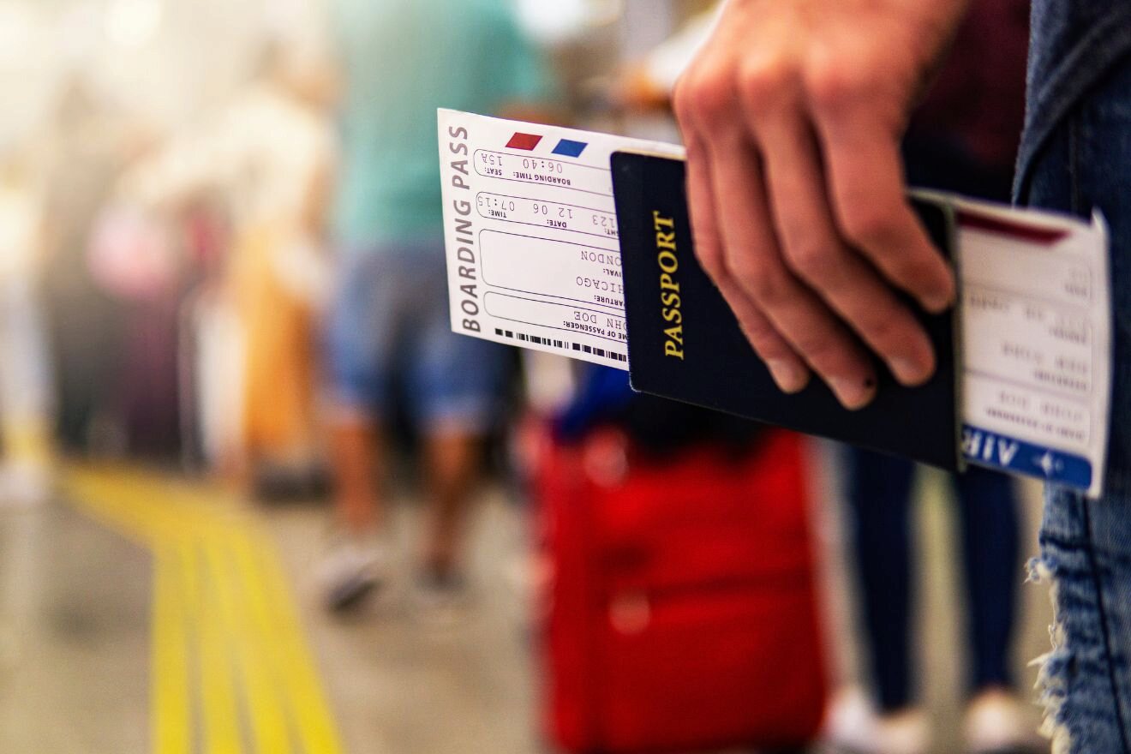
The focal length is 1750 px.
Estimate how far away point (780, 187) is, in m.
0.617
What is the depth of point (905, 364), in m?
0.628
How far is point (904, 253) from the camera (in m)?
0.615
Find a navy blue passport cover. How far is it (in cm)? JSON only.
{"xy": [727, 346], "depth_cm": 63.9}
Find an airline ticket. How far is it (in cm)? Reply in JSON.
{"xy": [579, 286], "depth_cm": 63.9}
